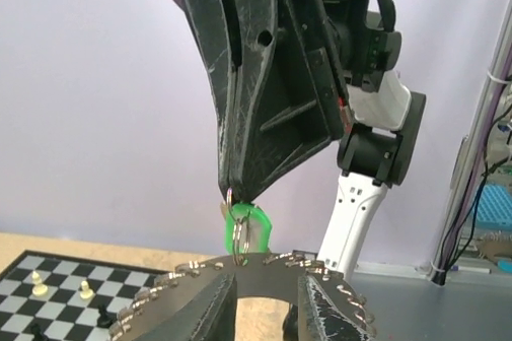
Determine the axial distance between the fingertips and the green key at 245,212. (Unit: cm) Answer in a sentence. To be level with the green key at 245,212, the gripper must still advance 5.0 cm.
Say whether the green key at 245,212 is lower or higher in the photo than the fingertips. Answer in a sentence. The green key at 245,212 is higher in the photo.
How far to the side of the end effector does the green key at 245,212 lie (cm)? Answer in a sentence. Measured sideways from the fingers, the position of the green key at 245,212 is 1.2 cm to the left.
